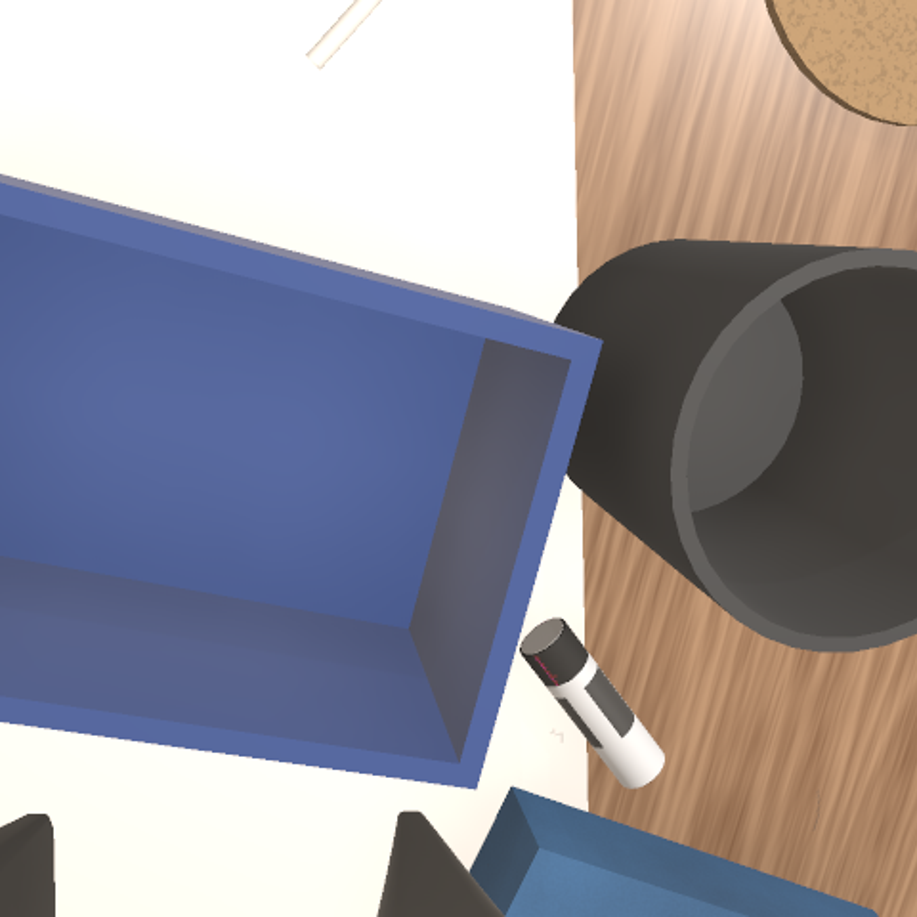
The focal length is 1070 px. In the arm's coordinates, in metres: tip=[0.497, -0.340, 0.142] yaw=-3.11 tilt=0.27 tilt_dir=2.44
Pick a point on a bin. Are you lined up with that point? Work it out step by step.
Bin: pixel (201, 482)
Going straight down, the gripper lands at: (242, 526)
Offset right in the image ≈ -0.010 m
Offset up in the image ≈ 0.011 m
Image right, in the arm's axes = (cos(yaw), sin(yaw)) = (cos(-3.11), sin(-3.11)) = (-1.000, -0.032)
Image up, in the arm's axes = (-sin(yaw), cos(yaw)) = (0.032, -1.000)
Move = offset right × image right + offset up × image up = -0.010 × (-1.000, -0.032) + 0.011 × (0.032, -1.000) = (0.010, -0.011) m
New position = tip + move = (0.497, -0.340) + (0.010, -0.011) = (0.507, -0.351) m
Distance to move = √(0.010² + (-0.011)²) = 0.015 m
Lined up (within 0.02 m)? 0.015 < 0.02, so yes
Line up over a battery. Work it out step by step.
Battery: pixel (593, 703)
Going straight down, the gripper lands at: (242, 526)
Offset right in the image ≈ 0.085 m
Offset up in the image ≈ -0.050 m
Image right, in the arm's axes = (cos(yaw), sin(yaw)) = (cos(-3.11), sin(-3.11)) = (-1.000, -0.032)
Image up, in the arm's axes = (-sin(yaw), cos(yaw)) = (0.032, -1.000)
Move = offset right × image right + offset up × image up = 0.085 × (-1.000, -0.032) + (-0.050) × (0.032, -1.000) = (-0.087, 0.047) m
New position = tip + move = (0.497, -0.340) + (-0.087, 0.047) = (0.410, -0.293) m
Distance to move = √((-0.087)² + 0.047²) = 0.099 m
Lined up before the move (within 0.02 m)? 0.099 ≥ 0.02, so no
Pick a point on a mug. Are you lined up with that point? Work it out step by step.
Mug: pixel (814, 430)
Going straight down, the gripper lands at: (242, 526)
Offset right in the image ≈ 0.143 m
Offset up in the image ≈ 0.019 m
Image right, in the arm's axes = (cos(yaw), sin(yaw)) = (cos(-3.11), sin(-3.11)) = (-1.000, -0.032)
Image up, in the arm's axes = (-sin(yaw), cos(yaw)) = (0.032, -1.000)
Move = offset right × image right + offset up × image up = 0.143 × (-1.000, -0.032) + 0.019 × (0.032, -1.000) = (-0.142, -0.024) m
New position = tip + move = (0.497, -0.340) + (-0.142, -0.024) = (0.355, -0.364) m
Distance to move = √((-0.142)² + (-0.024)²) = 0.144 m
Lined up (within 0.02 m)? 0.144 ≥ 0.02, so no
